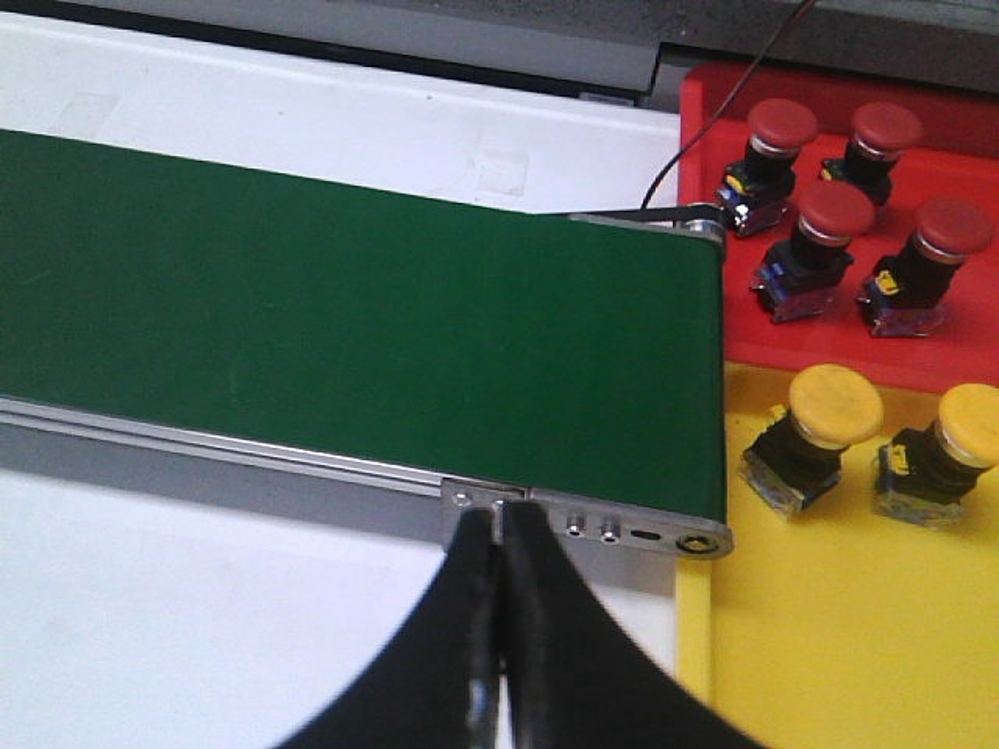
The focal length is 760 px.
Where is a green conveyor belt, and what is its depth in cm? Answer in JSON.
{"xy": [522, 350], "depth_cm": 33.4}
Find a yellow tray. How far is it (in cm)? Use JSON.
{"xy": [845, 628], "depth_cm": 33.5}
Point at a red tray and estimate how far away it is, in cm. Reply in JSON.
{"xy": [956, 159], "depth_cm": 52.5}
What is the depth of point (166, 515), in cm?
35.5
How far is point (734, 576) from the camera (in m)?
0.348
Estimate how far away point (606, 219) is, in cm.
38.2
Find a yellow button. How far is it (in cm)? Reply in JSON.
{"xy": [837, 409], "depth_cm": 31.3}
